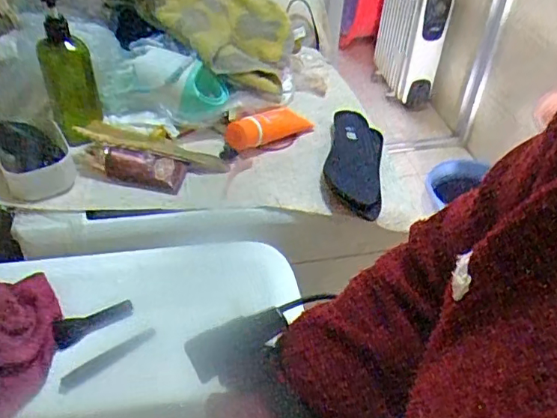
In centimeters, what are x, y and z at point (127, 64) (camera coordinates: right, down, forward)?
(-20.6, -19.8, 72.3)

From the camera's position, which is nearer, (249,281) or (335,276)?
(249,281)

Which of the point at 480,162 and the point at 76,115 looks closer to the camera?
the point at 76,115

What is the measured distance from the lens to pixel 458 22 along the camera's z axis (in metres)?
2.32

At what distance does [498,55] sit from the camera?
2.07 m

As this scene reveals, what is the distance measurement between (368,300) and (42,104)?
21.34 inches

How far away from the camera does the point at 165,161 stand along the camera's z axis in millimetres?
641

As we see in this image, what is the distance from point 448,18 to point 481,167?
69.5cm

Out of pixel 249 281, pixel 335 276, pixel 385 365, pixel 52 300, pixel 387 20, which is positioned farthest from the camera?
pixel 387 20

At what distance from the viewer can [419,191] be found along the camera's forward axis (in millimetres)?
2127

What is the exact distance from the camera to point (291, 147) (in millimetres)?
739

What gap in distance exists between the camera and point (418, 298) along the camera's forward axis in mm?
345

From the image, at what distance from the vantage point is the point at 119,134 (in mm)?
648

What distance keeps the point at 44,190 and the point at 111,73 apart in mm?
196

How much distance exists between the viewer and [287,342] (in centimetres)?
36.1

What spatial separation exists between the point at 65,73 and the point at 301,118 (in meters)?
0.32

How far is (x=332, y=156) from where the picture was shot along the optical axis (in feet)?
2.36

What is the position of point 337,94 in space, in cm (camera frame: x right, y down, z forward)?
(10.0, -19.6, 90.3)

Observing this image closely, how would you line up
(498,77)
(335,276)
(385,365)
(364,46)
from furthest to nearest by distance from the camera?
(364,46), (498,77), (335,276), (385,365)

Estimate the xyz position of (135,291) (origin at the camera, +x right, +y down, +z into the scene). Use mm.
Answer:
(-147, 85, 545)

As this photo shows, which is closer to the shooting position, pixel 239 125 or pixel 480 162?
pixel 239 125

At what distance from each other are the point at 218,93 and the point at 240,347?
448mm

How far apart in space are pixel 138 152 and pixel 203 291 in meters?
0.19
